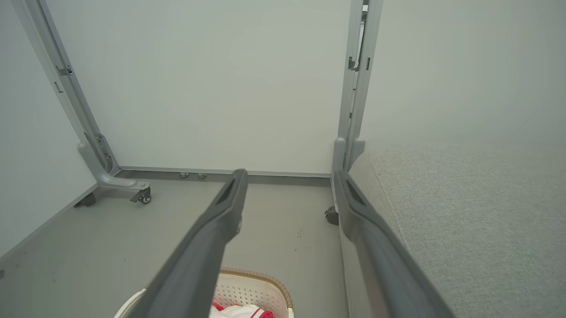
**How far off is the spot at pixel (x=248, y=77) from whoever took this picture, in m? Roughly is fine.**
About 0.71 m.

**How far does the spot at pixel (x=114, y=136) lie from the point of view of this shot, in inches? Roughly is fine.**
Estimated at 35 in.

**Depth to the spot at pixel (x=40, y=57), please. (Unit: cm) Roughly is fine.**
It's about 62 cm away.

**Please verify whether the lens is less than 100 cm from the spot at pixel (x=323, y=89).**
yes

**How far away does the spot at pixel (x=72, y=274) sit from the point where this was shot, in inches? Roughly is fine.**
About 24 in.

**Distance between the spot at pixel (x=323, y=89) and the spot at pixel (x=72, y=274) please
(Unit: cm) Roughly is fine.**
approx 94 cm

